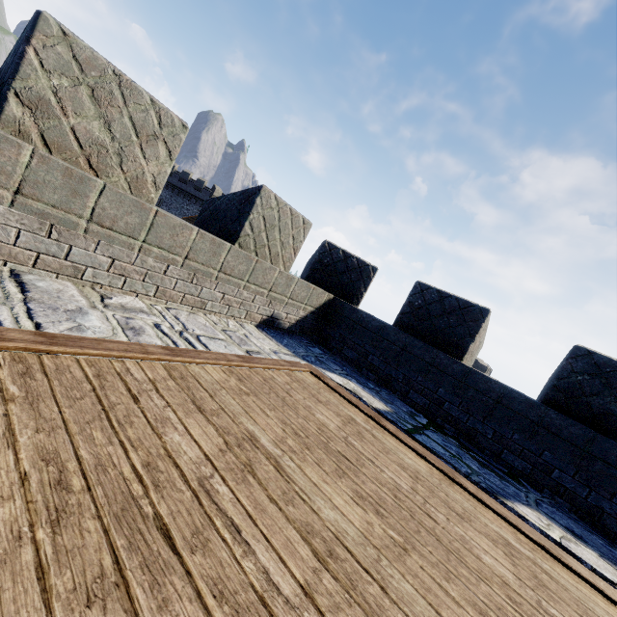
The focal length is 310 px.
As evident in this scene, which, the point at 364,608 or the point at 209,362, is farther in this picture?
the point at 209,362

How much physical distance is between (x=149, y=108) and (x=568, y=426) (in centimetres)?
621

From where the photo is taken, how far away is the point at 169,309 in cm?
371

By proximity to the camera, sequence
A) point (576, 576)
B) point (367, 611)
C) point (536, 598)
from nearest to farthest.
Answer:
point (367, 611) → point (536, 598) → point (576, 576)

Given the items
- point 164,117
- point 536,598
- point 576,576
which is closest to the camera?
point 536,598

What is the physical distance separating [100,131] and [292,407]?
3.16 meters

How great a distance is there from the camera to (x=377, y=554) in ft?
5.18

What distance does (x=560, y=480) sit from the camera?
3.97m

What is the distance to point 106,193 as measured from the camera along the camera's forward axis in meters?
2.93

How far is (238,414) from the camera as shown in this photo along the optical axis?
7.29 ft

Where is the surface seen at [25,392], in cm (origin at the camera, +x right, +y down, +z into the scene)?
(-134, 40, 147)

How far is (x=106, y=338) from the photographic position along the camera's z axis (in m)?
2.32

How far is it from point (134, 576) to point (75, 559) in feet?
0.61

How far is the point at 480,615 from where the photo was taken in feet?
5.01

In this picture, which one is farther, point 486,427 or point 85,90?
point 486,427

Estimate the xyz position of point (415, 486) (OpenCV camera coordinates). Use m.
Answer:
(0.87, 1.44, 2.49)

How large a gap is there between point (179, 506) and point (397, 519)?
54.9 inches

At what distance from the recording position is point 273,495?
5.35 ft

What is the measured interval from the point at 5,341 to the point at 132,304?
1639 mm

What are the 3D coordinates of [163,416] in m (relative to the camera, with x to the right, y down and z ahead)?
(-0.84, 0.63, 1.79)

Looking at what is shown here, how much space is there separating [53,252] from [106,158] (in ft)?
3.42

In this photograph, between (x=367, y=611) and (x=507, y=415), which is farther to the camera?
(x=507, y=415)

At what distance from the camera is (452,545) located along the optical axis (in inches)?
77.7
